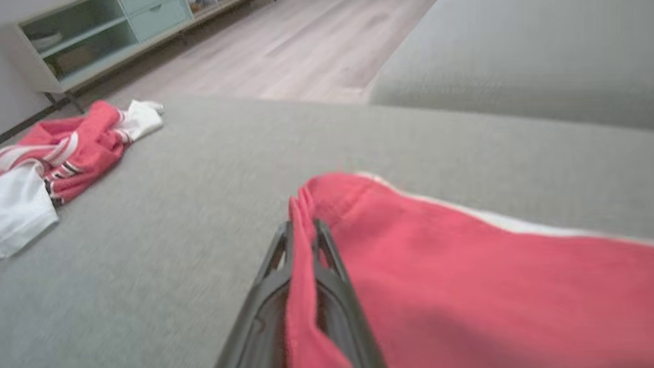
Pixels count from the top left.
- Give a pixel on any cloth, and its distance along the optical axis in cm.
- [495, 282], 14.4 centimetres
